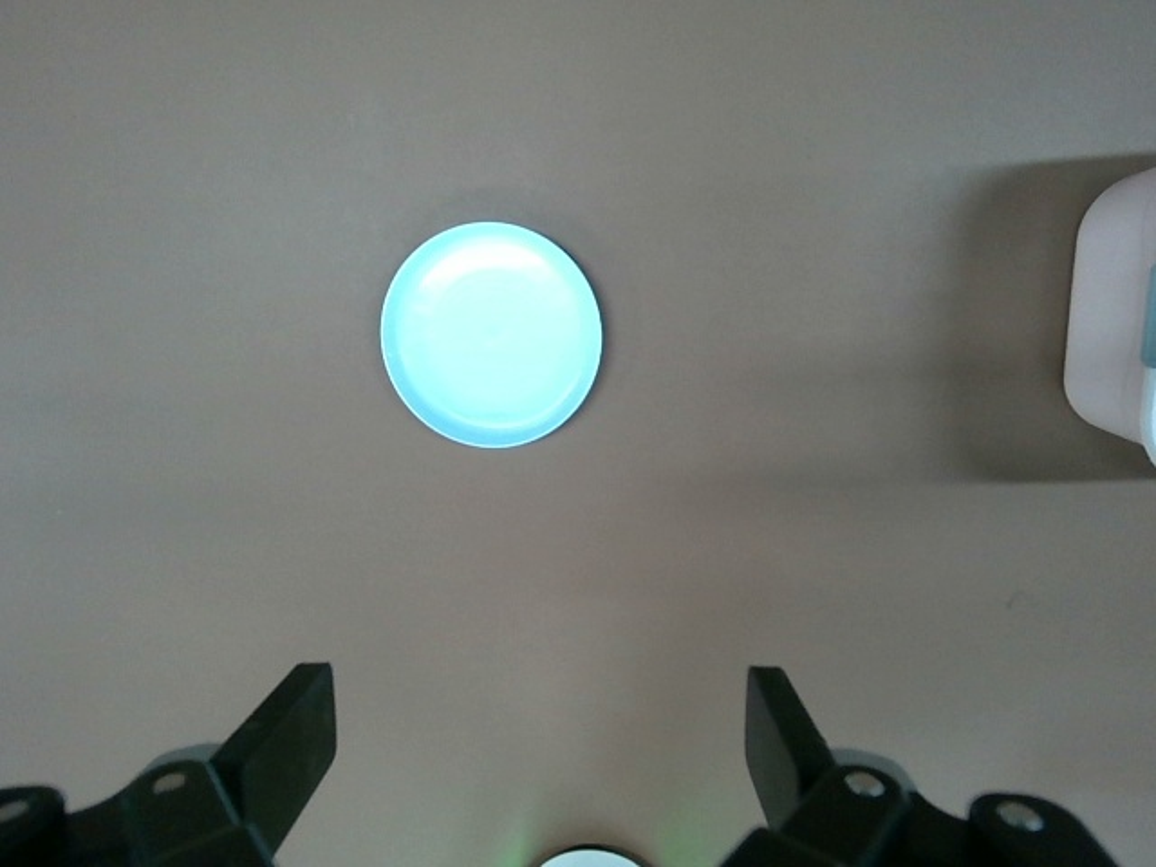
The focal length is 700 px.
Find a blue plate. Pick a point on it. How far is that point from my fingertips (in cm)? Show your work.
Where the fingertips would meet: at (539, 706), depth ~ 16.4 cm
Blue plate: at (492, 324), depth ~ 58.9 cm
Forward = object depth - fingertip depth = 58.9 - 16.4 = 42.5 cm
Right of the fingertips ~ -6.7 cm
Down from the fingertips ~ -16.1 cm
Distance = sqrt(forward**2 + right**2 + down**2) = sqrt(42.5**2 + (-6.7)**2 + (-16.1)**2) = 45.9 cm
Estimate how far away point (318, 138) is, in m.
0.572
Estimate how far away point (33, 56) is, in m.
0.575
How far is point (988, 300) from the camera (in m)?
0.562
